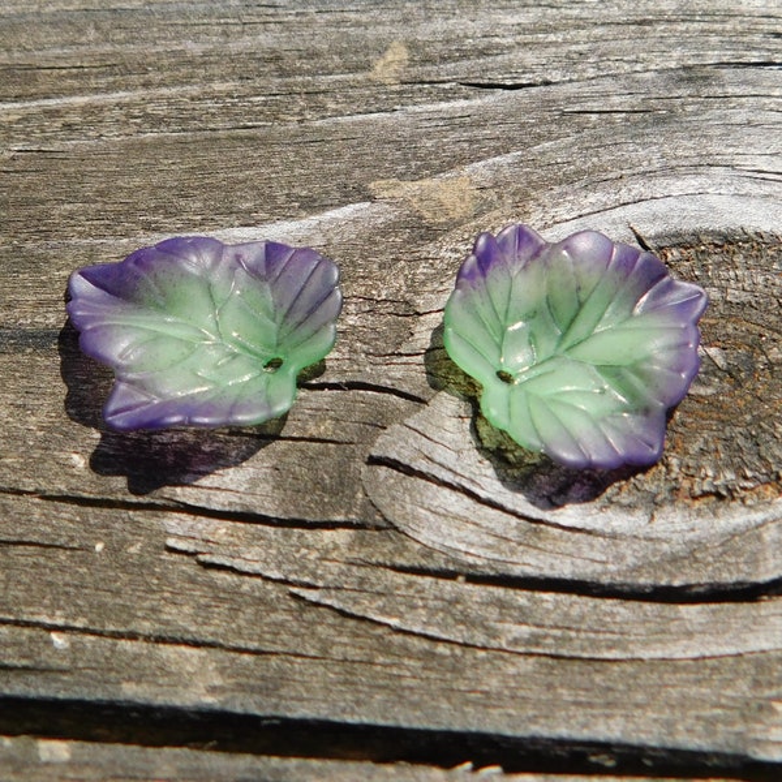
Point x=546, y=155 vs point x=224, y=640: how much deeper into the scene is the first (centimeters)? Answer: around 2.5 centimeters
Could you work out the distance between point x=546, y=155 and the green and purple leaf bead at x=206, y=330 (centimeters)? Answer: around 3.6 centimeters
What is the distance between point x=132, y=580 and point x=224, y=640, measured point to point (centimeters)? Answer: around 0.9 centimeters
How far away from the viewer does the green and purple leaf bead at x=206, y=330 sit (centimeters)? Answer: around 12.8 centimeters
